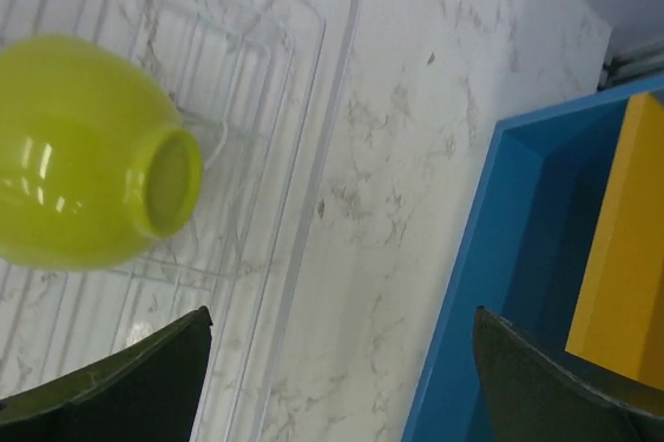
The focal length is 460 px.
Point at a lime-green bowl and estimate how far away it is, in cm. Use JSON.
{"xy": [86, 163], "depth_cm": 17.9}
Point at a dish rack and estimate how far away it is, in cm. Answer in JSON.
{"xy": [247, 51], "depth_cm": 32.9}
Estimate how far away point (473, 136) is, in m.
0.437
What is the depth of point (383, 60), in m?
0.385
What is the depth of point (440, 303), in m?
0.424
